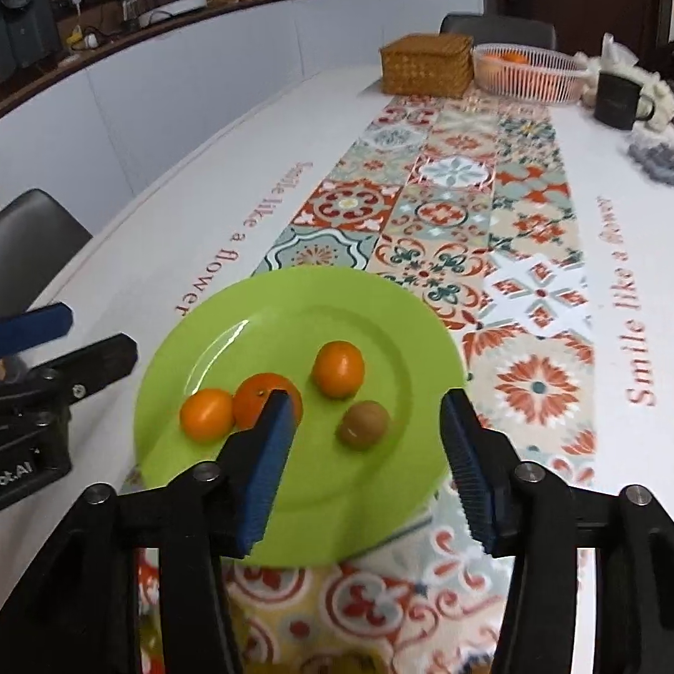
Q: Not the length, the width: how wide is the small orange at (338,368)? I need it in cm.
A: Around 3.1 cm, I'd say.
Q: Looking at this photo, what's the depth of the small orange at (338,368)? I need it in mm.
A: The camera is 226 mm from the small orange at (338,368).
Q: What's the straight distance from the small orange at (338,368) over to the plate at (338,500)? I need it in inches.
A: 3.1 in or so.
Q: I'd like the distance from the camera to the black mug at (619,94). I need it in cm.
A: It's 49.6 cm away.
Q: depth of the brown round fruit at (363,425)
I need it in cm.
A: Around 20.5 cm.
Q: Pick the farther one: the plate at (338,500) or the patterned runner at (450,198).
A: The patterned runner is more distant.
